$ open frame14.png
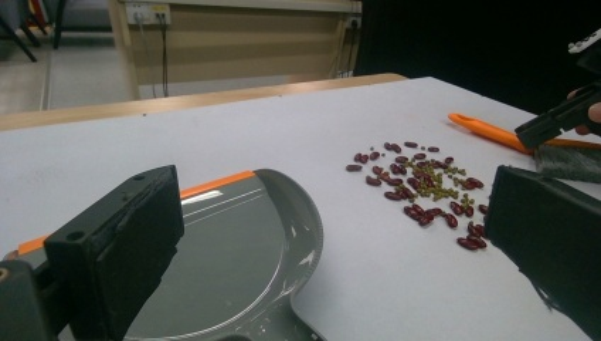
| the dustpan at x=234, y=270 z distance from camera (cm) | 19.8 |
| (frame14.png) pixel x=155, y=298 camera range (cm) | 17.5 |
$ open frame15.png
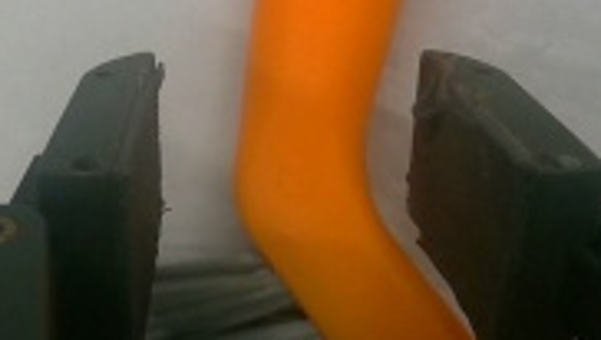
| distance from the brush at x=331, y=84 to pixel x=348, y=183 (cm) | 1.3 |
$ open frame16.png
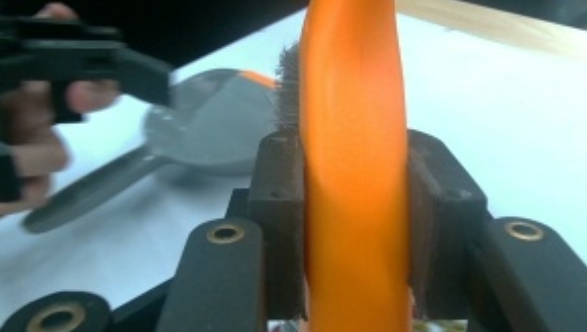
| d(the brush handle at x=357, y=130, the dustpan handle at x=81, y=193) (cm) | 29.0 |
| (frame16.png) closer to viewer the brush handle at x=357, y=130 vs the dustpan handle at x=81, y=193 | brush handle |
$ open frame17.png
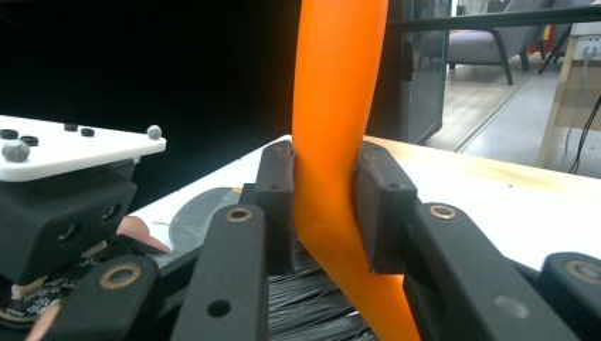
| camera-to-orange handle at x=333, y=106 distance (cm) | 8.5 |
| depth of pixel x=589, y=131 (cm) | 116.2 |
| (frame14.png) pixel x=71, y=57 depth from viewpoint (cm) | 279.3 |
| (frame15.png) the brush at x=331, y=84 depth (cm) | 9.6 |
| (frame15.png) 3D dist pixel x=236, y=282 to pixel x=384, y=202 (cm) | 2.7 |
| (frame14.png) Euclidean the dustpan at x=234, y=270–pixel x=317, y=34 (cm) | 178.0 |
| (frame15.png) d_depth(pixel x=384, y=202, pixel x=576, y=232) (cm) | 3.8 |
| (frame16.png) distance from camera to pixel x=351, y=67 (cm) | 8.2 |
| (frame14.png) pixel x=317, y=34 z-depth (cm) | 176.0 |
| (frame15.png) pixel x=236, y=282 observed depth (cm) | 11.6 |
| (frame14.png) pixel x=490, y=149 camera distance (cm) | 40.3 |
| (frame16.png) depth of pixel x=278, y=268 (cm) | 7.7 |
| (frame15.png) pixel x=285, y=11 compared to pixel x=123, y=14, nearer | pixel x=285, y=11 |
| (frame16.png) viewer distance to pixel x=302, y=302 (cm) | 8.0 |
